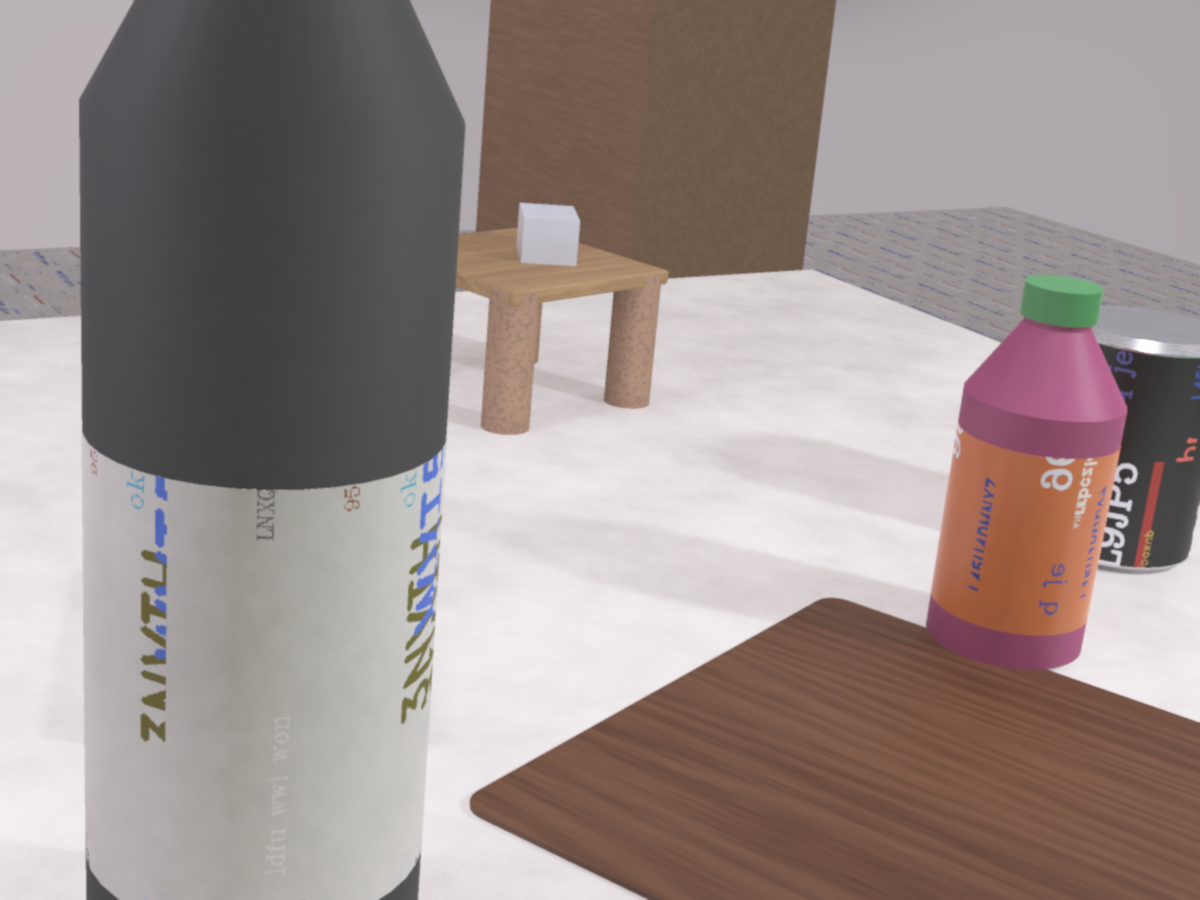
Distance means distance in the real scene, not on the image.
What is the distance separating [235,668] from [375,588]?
0.04 metres

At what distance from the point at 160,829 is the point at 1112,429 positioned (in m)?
0.41

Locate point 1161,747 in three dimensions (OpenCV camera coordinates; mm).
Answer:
(206, 109, 654)

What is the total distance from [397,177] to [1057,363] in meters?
0.36

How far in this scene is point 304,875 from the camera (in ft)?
1.43

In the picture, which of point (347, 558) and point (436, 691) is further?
point (436, 691)

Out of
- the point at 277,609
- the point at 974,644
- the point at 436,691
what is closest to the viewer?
the point at 277,609

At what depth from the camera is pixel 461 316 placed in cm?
114.9

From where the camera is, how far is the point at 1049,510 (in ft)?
2.25

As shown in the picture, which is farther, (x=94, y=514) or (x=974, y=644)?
(x=974, y=644)

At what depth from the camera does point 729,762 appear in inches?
24.21

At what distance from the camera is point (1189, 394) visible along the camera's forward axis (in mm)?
791

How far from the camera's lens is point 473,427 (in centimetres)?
94.0

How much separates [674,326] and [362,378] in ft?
2.57

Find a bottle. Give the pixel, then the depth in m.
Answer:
(1029, 487), 0.683 m

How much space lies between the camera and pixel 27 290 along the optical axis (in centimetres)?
446.2

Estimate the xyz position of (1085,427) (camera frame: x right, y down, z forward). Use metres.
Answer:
(0.184, -0.009, 0.676)

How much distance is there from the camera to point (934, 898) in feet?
1.79
